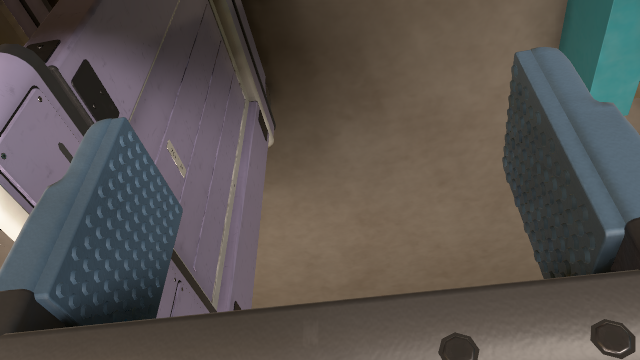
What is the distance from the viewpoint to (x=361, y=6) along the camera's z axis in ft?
4.123

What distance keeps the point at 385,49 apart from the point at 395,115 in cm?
23.8

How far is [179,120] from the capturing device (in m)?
0.784

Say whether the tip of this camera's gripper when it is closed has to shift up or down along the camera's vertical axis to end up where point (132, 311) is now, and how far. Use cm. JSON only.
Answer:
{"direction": "down", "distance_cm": 4.1}

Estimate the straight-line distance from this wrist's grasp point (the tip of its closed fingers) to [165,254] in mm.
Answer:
53

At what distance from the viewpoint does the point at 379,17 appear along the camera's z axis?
1279 mm

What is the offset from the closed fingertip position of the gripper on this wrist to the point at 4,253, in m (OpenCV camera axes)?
(-0.266, 0.072, 0.279)

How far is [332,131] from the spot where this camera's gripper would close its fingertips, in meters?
1.440

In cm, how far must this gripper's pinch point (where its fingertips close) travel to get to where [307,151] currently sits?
149.8

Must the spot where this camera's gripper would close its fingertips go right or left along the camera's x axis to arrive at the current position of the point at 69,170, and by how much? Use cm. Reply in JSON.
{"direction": "left", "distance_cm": 5.9}

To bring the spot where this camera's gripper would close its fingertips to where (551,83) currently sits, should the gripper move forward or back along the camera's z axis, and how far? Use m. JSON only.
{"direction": "back", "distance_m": 0.031}

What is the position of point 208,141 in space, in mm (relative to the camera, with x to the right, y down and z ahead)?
(-206, -71, 904)

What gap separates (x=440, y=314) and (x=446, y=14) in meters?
1.328

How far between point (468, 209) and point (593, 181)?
6.040 feet

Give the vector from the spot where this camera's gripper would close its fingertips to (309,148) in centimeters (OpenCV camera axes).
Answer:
(-3.6, -9.4, 148.5)

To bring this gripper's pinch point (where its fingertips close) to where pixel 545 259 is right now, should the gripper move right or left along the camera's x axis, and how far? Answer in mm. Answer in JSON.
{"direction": "right", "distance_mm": 48}

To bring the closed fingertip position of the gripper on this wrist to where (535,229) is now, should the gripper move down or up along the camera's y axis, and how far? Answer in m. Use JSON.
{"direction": "down", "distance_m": 0.021}

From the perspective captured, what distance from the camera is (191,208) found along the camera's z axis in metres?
0.785

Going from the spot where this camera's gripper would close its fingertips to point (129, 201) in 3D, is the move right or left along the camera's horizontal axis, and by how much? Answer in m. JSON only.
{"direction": "left", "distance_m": 0.048}

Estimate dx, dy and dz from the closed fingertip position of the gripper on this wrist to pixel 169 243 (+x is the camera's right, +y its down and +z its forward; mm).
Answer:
(-44, 28, 8)
